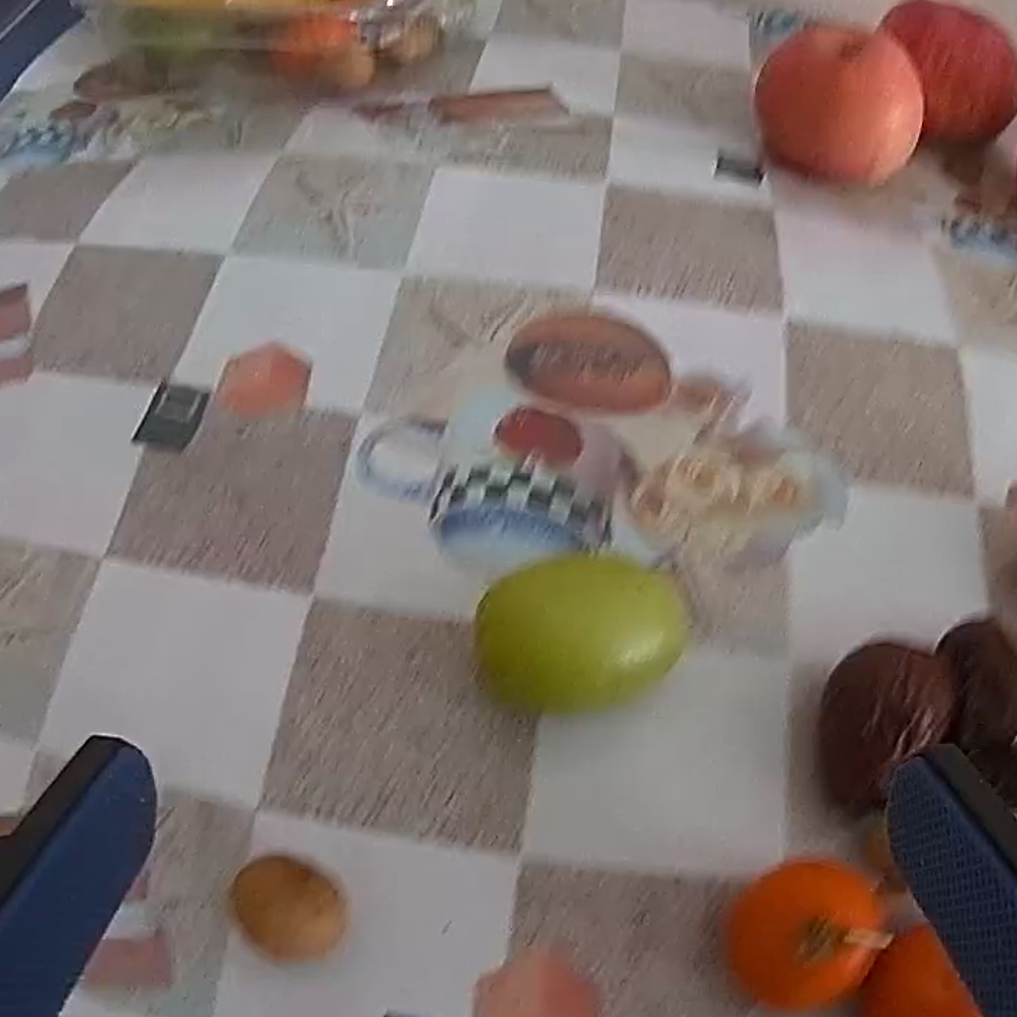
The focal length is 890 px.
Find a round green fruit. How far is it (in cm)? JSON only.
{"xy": [567, 630], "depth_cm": 20.1}
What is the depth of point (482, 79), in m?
0.383
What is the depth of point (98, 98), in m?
0.377
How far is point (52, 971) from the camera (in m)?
0.074
